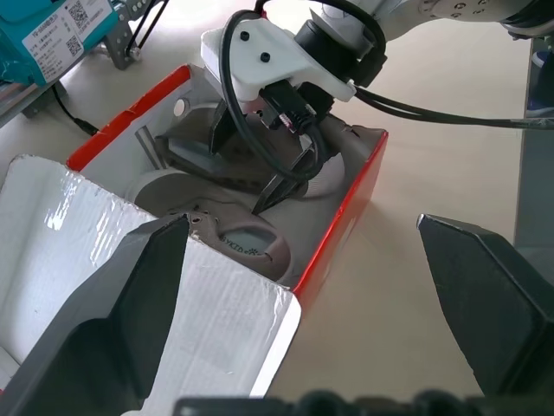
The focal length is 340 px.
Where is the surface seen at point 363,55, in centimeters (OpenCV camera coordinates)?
(5.9, -10.1, 22.3)

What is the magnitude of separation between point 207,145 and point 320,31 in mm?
127

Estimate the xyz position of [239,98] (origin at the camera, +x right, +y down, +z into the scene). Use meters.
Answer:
(-0.020, -0.064, 0.197)

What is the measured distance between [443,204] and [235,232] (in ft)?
0.609

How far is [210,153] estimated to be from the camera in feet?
0.939

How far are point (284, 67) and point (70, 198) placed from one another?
16.0cm

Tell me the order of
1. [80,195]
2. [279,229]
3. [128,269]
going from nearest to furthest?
[128,269]
[80,195]
[279,229]

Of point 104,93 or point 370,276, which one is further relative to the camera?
point 104,93

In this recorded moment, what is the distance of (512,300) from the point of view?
6.5cm

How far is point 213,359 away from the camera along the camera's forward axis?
180 mm

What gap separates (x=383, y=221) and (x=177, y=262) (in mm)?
235

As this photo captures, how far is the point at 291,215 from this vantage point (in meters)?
0.285

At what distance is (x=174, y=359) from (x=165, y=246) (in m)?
0.129

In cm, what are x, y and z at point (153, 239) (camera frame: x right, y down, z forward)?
(-2.8, 0.7, 8.0)

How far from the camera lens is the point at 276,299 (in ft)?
0.565

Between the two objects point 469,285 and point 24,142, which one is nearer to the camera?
point 469,285

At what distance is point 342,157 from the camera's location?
0.839ft

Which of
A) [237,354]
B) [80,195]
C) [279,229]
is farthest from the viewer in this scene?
[279,229]

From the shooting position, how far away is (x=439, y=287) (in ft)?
0.304

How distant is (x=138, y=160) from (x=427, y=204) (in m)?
0.253

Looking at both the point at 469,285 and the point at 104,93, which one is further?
the point at 104,93

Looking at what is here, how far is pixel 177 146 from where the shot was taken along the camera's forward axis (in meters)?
0.297

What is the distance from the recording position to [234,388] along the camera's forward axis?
0.175 m
